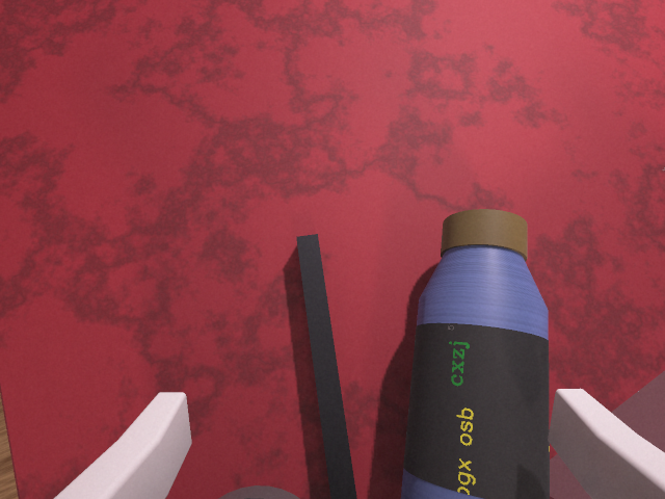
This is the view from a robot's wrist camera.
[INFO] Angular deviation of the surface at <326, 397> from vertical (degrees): 90°
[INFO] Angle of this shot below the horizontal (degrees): 73°
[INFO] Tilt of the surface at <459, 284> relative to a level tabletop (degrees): 45°
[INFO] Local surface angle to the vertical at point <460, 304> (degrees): 54°
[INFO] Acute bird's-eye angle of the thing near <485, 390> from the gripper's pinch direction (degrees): 81°
